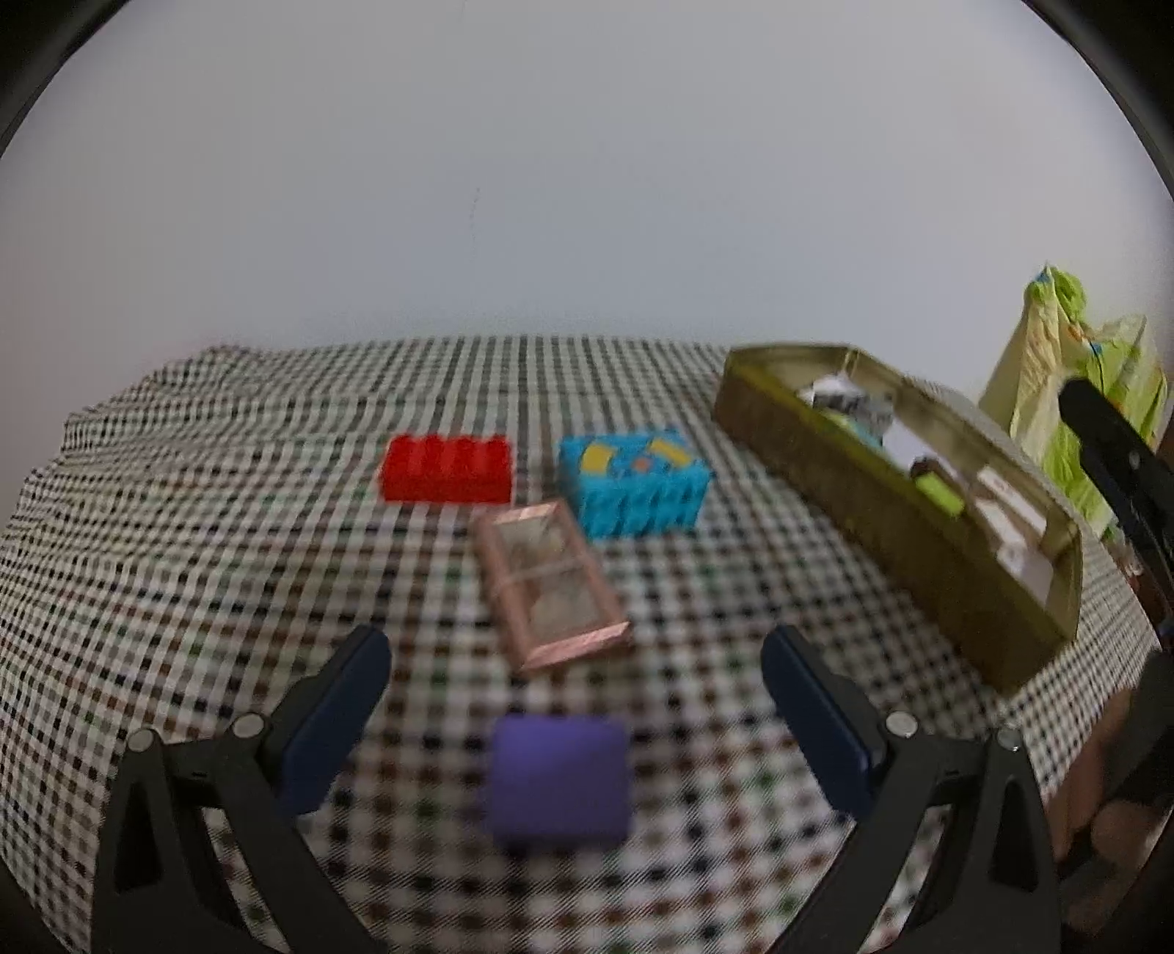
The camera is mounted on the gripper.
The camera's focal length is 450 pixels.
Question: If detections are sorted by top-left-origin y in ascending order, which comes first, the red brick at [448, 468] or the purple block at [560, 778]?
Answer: the red brick

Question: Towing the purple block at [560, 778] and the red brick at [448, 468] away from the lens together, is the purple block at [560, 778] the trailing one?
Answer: yes

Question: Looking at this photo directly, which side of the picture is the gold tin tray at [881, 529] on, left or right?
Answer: right

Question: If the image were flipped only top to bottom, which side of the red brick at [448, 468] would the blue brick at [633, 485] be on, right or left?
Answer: right

